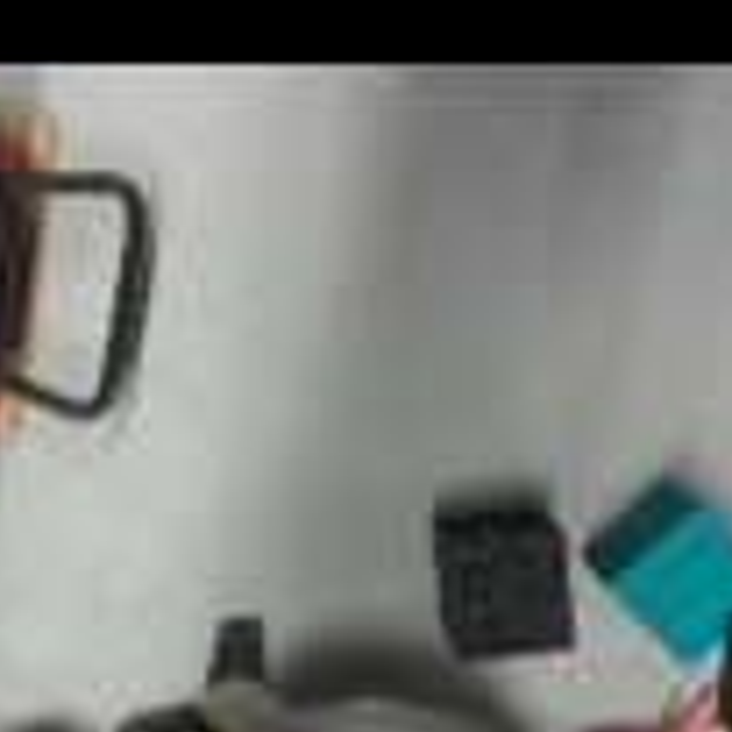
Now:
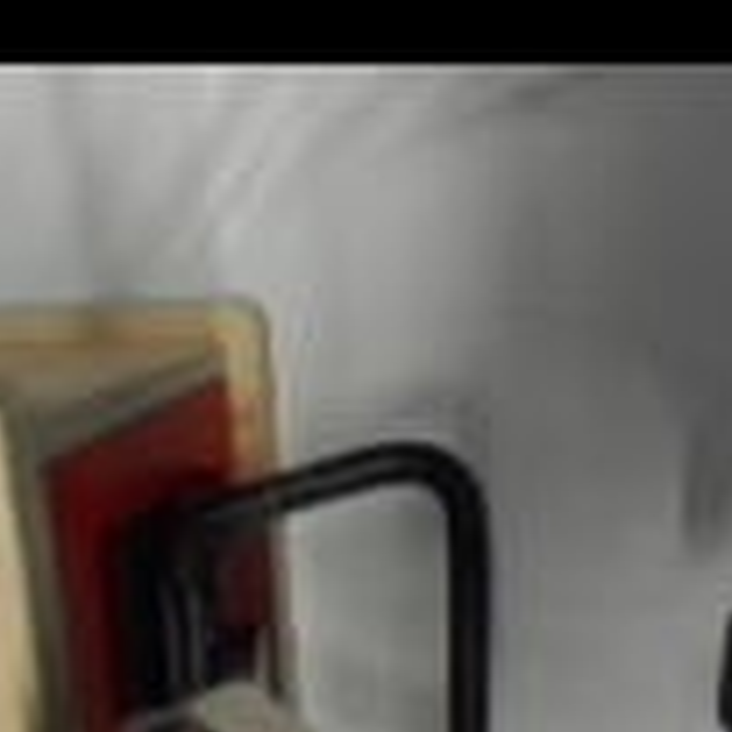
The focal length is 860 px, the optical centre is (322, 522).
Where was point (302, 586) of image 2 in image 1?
[50, 279]
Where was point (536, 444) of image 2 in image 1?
[183, 224]
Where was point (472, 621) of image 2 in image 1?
[131, 265]
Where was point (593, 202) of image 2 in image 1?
[225, 115]
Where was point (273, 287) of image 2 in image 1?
[69, 113]
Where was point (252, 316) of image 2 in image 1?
[55, 122]
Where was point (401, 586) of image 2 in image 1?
[104, 288]
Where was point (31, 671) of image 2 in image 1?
out of view
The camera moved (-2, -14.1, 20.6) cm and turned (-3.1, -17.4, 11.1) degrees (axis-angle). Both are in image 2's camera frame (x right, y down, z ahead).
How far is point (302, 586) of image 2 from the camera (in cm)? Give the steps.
In image 1: (50, 279)
Lens distortion: small
With the camera's turn undone = (50, 279) rotated by (3.1, 17.4, -11.1) degrees = (272, 273)
Parallax in y = 273 - 586 = -313 px
Pixels from centre = 273 - 522 = -249 px
Depth = (focal length · move down - pixels from centre · move ahead) / parallax = (860 · (-14.1) - (-249) · 20.6) / (-313) = (-12126 - (-5129.4)) / (-313) = -6996.6 / (-313) = 22.4 cm
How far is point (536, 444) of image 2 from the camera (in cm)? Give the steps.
In image 1: (183, 224)
Lens distortion: small
With the camera's turn undone = (183, 224) rotated by (3.1, 17.4, -11.1) degrees = (384, 182)
Parallax in y = 182 - 444 = -262 px
Pixels from centre = 182 - 522 = -340 px
Depth = (focal length · move down - pixels from centre · move ahead) / parallax = (860 · (-14.1) - (-340) · 20.6) / (-262) = (-12126 - (-7004)) / (-262) = -5122 / (-262) = 19.5 cm
